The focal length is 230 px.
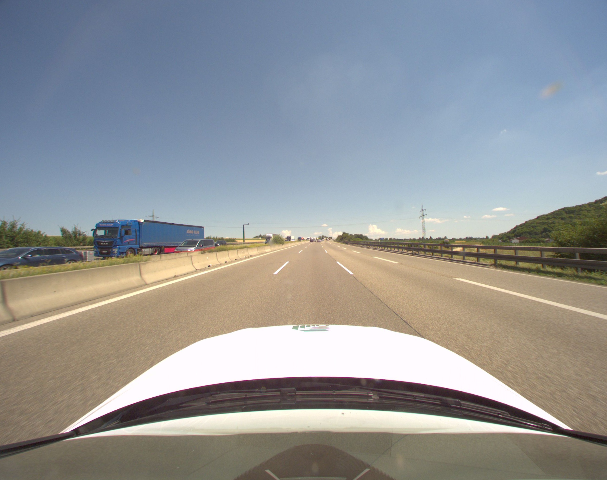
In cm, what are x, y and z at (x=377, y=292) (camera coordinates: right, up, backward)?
(200, -153, -649)

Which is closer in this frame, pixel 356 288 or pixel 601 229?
pixel 356 288

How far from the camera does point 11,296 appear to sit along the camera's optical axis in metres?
4.54

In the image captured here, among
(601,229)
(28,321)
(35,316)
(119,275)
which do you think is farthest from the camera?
(601,229)

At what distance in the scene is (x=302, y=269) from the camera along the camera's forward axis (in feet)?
38.8

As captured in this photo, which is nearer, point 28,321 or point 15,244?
point 28,321

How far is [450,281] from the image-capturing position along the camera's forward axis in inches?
322

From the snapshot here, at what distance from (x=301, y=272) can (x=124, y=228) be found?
2086cm

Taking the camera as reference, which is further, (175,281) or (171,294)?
(175,281)

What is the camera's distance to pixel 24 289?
15.6 feet

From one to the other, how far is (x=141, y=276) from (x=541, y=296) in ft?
39.7

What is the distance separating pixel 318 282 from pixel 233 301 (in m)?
3.29

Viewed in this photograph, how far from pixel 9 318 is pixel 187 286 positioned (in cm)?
373

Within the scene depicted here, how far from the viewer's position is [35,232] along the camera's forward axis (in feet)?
77.9

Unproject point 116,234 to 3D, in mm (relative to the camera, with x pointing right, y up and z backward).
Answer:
(-19604, 377, -23268)

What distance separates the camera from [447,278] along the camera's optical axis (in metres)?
8.85

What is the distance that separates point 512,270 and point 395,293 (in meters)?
8.22

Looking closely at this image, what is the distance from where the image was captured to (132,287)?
7.37m

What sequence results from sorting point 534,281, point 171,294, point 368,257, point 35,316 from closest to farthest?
point 35,316, point 171,294, point 534,281, point 368,257

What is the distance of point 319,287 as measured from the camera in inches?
287

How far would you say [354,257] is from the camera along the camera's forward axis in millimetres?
20031

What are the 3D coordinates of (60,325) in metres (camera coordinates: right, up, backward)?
(-4.57, -1.57, -4.19)

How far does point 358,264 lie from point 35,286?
520 inches
